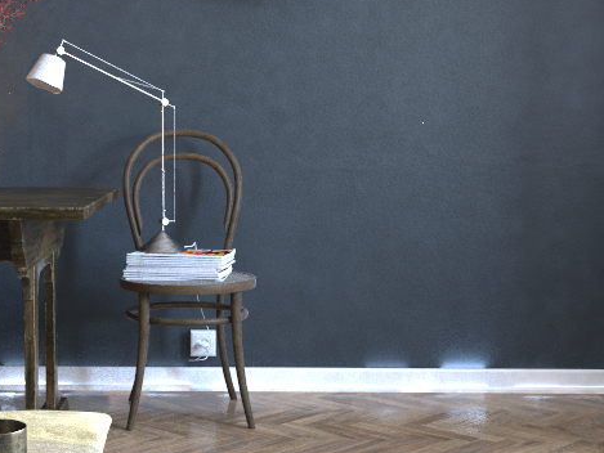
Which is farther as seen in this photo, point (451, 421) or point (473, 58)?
point (473, 58)

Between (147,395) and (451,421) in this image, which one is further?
(147,395)

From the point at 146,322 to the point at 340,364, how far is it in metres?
0.89

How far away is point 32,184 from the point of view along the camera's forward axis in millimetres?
3951

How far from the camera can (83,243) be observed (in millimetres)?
3984

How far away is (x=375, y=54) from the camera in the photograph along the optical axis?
4.01m

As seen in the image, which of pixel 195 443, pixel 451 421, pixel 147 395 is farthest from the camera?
pixel 147 395

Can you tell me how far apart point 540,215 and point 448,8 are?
79 cm

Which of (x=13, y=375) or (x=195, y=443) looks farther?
(x=13, y=375)

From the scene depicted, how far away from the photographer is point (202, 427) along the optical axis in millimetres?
3511

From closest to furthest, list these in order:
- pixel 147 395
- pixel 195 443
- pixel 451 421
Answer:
pixel 195 443 → pixel 451 421 → pixel 147 395

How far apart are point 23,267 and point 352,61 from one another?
5.09 feet

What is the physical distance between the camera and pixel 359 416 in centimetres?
371

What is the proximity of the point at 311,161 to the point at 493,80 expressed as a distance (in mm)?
688

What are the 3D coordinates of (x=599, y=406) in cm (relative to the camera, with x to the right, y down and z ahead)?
(98, 60, 393)

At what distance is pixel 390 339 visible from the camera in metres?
4.09

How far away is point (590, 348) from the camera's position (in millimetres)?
4149

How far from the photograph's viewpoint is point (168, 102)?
11.9ft

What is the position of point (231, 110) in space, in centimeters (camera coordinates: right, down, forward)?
(-25, -41, 399)

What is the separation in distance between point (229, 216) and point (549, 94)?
1194mm

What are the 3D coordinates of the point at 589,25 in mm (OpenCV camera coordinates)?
(979, -693, 4056)

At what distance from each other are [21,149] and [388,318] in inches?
56.0

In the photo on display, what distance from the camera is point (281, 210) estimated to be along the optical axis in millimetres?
4026
